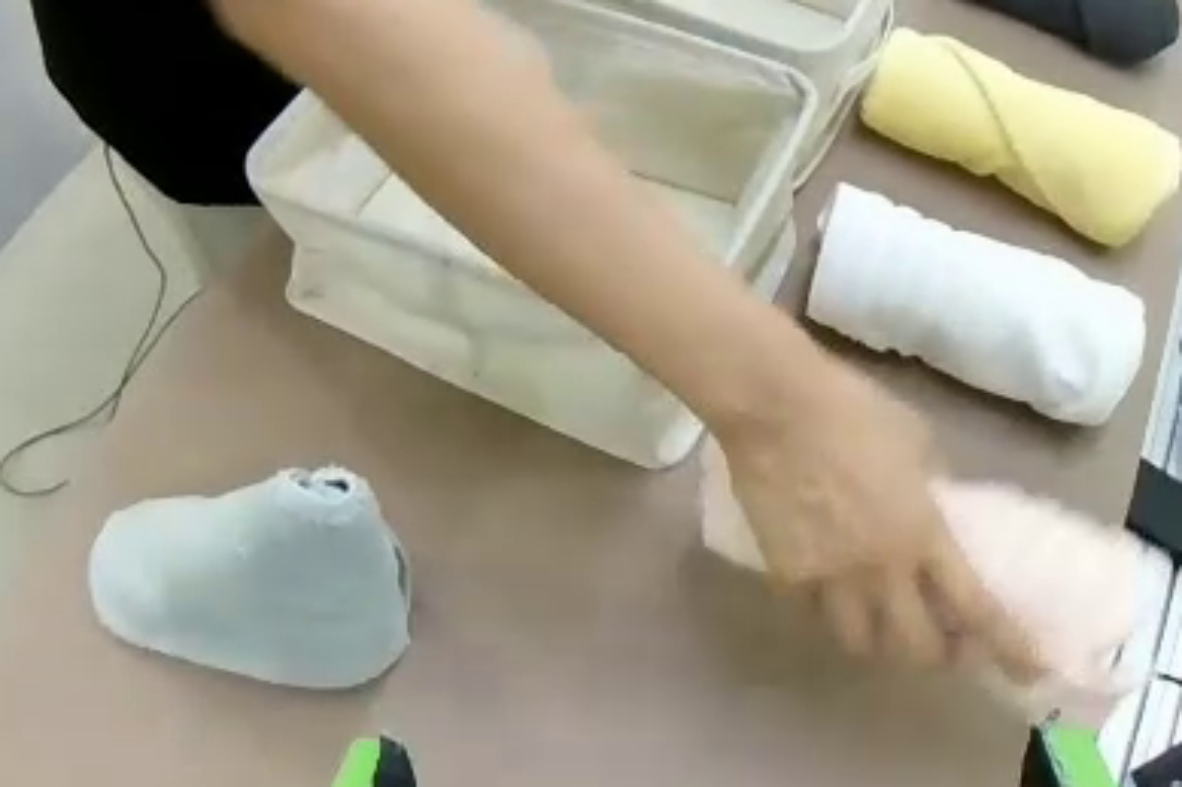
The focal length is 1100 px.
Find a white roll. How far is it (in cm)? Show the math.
Position in the image: (1010, 320)
Edges: (824, 249), (1139, 370)
Apparent size = √((1139 - 824)² + (370 - 249)²) = 337 px
True size ≈ 20.8 cm
Depth = focal length · true size / apparent size = 1100 · 20.8 / 337 = 67.9 cm
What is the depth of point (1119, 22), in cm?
82.4
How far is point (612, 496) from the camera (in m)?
0.63
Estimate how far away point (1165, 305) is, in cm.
74.7
